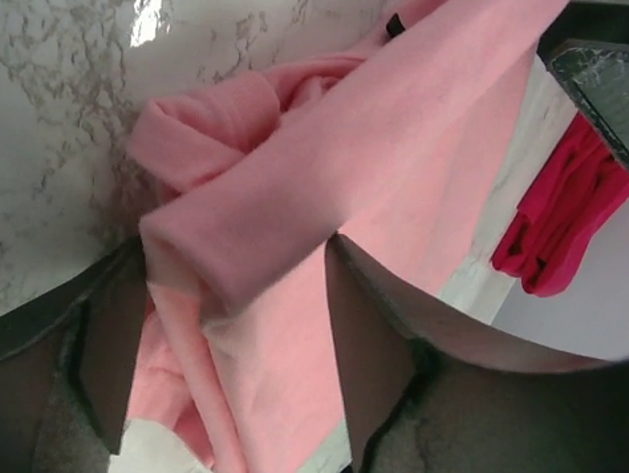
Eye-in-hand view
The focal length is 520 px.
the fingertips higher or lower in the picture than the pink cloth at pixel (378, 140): lower
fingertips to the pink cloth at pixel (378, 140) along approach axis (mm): 17
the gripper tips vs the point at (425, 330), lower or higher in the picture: higher
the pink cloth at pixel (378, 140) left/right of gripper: right
